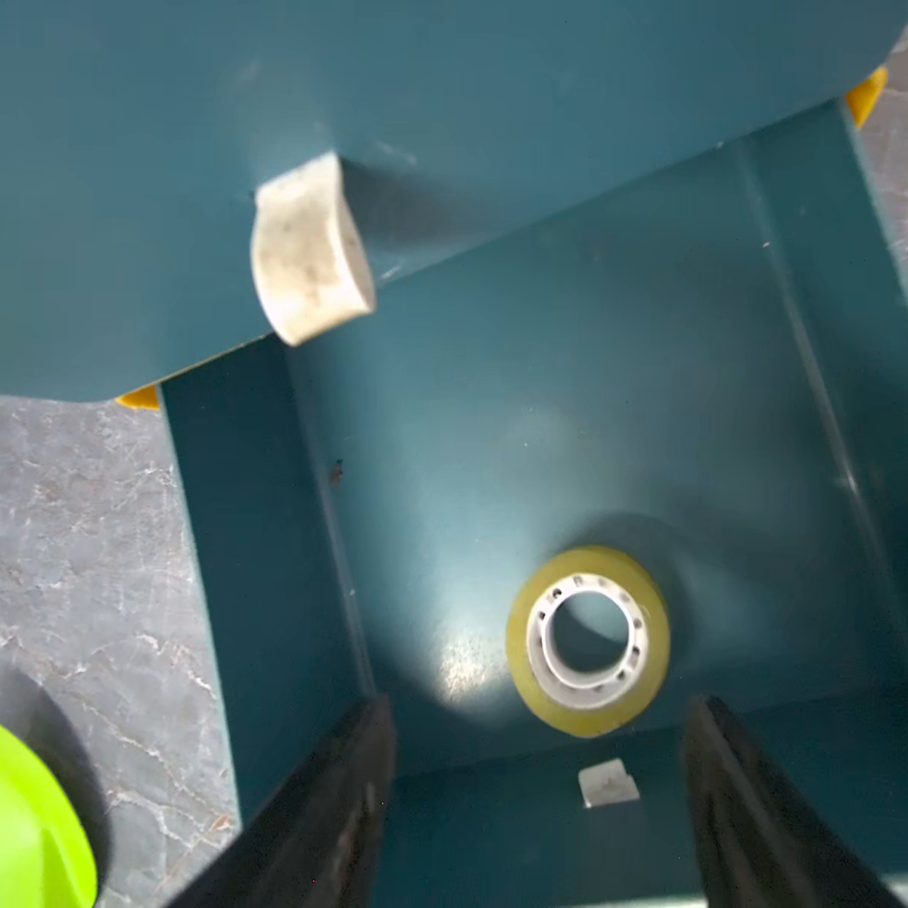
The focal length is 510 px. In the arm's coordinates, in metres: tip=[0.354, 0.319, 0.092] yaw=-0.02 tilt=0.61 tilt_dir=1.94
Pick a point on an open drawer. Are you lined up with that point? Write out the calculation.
Open drawer: pixel (824, 471)
Going straight down, the gripper lands at: (593, 629)
Gap right in the image ≈ 0.070 m
Gap up in the image ≈ 0.048 m
Image right, in the arm's axes = (cos(yaw), sin(yaw)) = (cos(-0.02), sin(-0.02)) = (1.000, -0.020)
Image up, in the arm's axes = (-sin(yaw), cos(yaw)) = (0.020, 1.000)
Move = gap right × image right + gap up × image up = 0.070 × (1.000, -0.020) + 0.048 × (0.020, 1.000) = (0.071, 0.047) m
Target = tip + move = (0.354, 0.319) + (0.071, 0.047) = (0.425, 0.366) m
Length of the move = √(0.071² + 0.047²) = 0.085 m
Lined up (within 0.02 m)? 0.085 ≥ 0.02, so no
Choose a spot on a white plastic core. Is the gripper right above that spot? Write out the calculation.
White plastic core: pixel (589, 682)
Going straight down, the gripper lands at: (593, 629)
Gap right in the image ≈ -0.001 m
Gap up in the image ≈ -0.013 m
Image right, in the arm's axes = (cos(yaw), sin(yaw)) = (cos(-0.02), sin(-0.02)) = (1.000, -0.020)
Image up, in the arm's axes = (-sin(yaw), cos(yaw)) = (0.020, 1.000)
Move = gap right × image right + gap up × image up = -0.001 × (1.000, -0.020) + (-0.013) × (0.020, 1.000) = (-0.001, -0.013) m
Target = tip + move = (0.354, 0.319) + (-0.001, -0.013) = (0.353, 0.306) m
Length of the move = √((-0.001)² + (-0.013)²) = 0.013 m
Lined up (within 0.02 m)? 0.013 < 0.02, so yes
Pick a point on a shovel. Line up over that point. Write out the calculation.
Shovel: pixel (13, 810)
Going straight down, the gripper lands at: (593, 629)
Gap right in the image ≈ -0.256 m
Gap up in the image ≈ -0.090 m
Image right, in the arm's axes = (cos(yaw), sin(yaw)) = (cos(-0.02), sin(-0.02)) = (1.000, -0.020)
Image up, in the arm's axes = (-sin(yaw), cos(yaw)) = (0.020, 1.000)
Move = gap right × image right + gap up × image up = -0.256 × (1.000, -0.020) + (-0.090) × (0.020, 1.000) = (-0.258, -0.085) m
Target = tip + move = (0.354, 0.319) + (-0.258, -0.085) = (0.096, 0.234) m
Length of the move = √((-0.258)² + (-0.085)²) = 0.272 m
Already lined up (within 0.02 m)? 0.272 ≥ 0.02, so no
